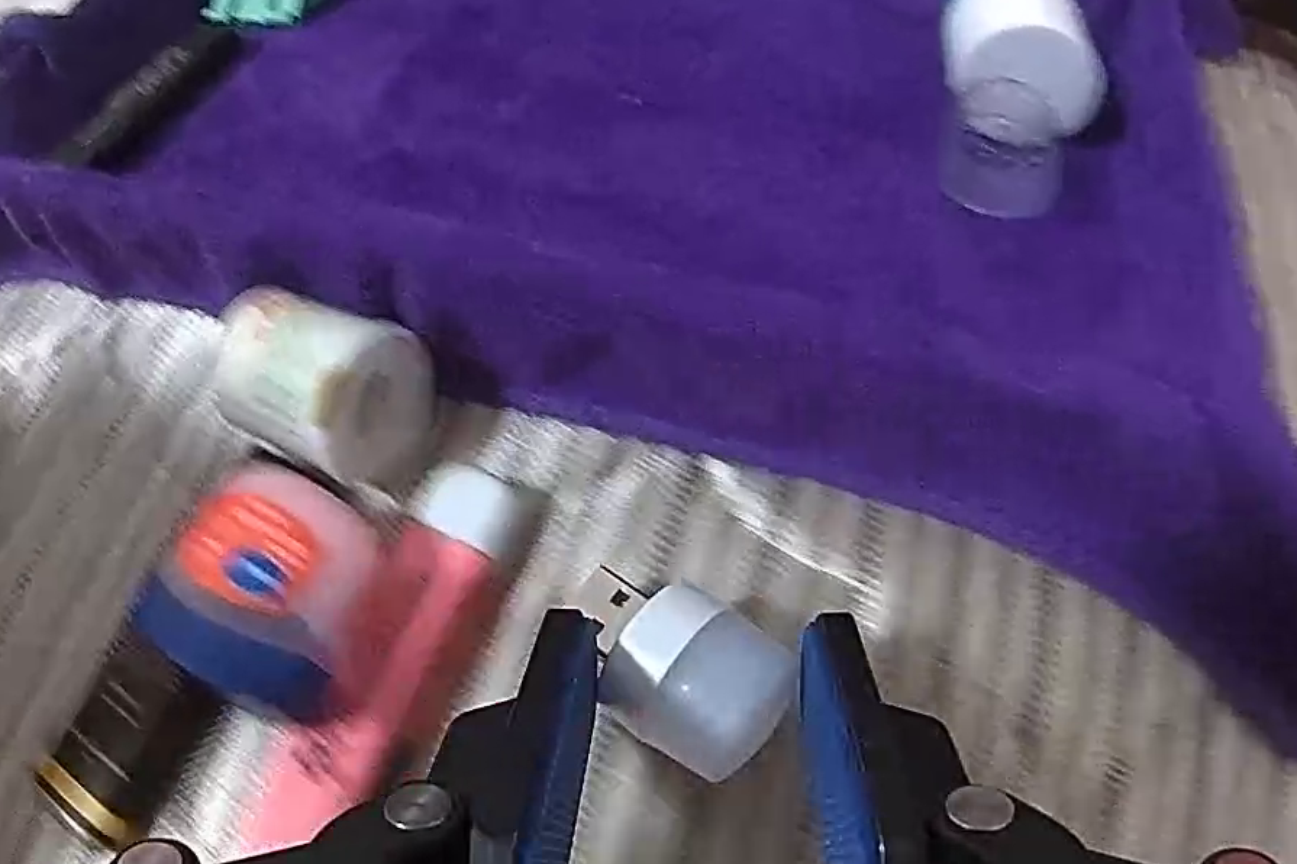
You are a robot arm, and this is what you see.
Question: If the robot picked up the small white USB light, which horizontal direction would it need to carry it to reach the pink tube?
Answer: Left

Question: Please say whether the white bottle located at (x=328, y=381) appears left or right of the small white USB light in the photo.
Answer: Left

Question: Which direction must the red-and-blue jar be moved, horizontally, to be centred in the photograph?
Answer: Right

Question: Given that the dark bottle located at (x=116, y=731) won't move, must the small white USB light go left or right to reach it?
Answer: Left

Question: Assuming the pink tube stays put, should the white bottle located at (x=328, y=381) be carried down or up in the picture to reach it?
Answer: Down

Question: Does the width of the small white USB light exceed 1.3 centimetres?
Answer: Yes

